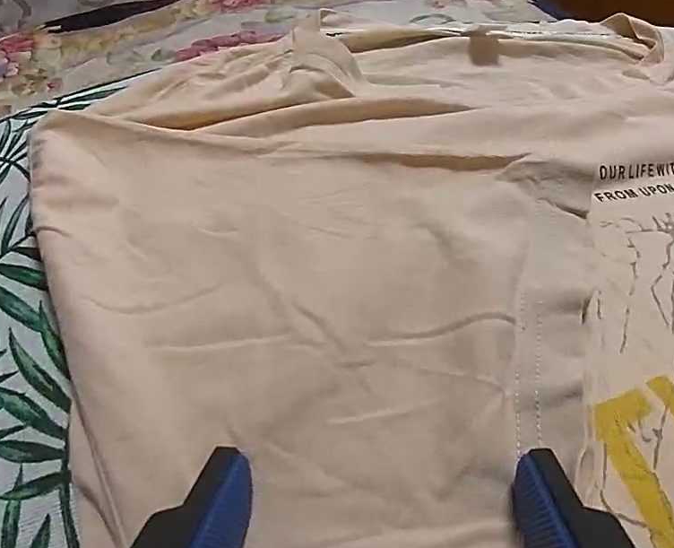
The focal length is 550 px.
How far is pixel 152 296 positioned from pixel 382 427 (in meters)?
0.078

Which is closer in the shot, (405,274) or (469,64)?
(405,274)

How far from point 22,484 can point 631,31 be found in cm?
39.8

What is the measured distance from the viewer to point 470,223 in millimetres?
175

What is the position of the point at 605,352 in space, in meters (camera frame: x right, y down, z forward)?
(0.075, 0.021, 0.141)

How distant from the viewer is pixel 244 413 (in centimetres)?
13.2

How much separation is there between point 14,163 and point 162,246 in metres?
0.122

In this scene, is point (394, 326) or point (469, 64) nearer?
point (394, 326)

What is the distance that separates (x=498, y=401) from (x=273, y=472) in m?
0.058

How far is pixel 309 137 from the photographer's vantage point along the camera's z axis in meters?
0.215

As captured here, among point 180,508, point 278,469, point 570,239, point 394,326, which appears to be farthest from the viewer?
point 570,239

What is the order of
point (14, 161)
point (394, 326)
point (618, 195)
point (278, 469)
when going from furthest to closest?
point (14, 161), point (618, 195), point (394, 326), point (278, 469)

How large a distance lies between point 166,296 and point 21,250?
7.6 centimetres

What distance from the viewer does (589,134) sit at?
8.62 inches

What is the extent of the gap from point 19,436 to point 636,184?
23.5 centimetres

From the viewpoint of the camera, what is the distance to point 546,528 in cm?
8.8

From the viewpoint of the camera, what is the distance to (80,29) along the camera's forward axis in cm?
108.8

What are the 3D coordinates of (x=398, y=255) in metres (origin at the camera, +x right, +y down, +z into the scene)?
(0.019, -0.006, 0.168)

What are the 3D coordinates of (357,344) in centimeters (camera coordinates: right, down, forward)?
(0.5, 1.9, 14.6)

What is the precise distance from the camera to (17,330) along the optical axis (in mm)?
157

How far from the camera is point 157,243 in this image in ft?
0.573

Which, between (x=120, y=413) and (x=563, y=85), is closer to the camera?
(x=120, y=413)

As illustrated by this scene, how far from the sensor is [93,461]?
121mm
